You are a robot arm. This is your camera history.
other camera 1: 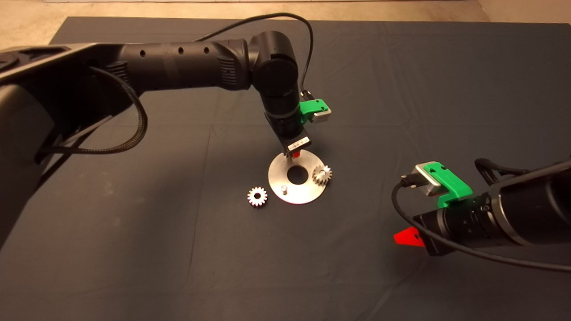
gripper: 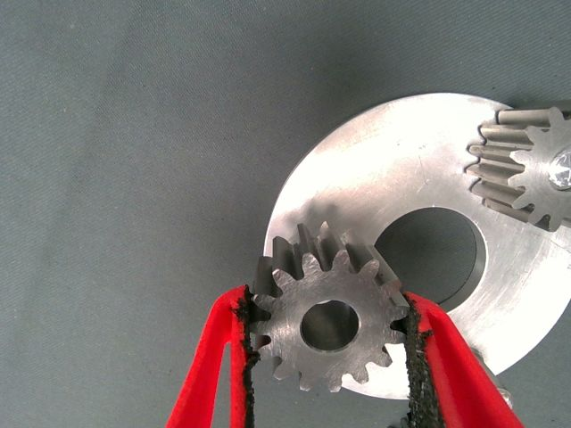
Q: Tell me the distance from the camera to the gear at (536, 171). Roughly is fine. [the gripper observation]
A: 109 mm.
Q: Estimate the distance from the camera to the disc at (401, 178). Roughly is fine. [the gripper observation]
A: 135 mm.
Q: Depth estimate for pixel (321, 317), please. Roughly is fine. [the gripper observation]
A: 97 mm.
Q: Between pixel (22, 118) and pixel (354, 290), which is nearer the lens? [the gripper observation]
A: Pixel (354, 290).
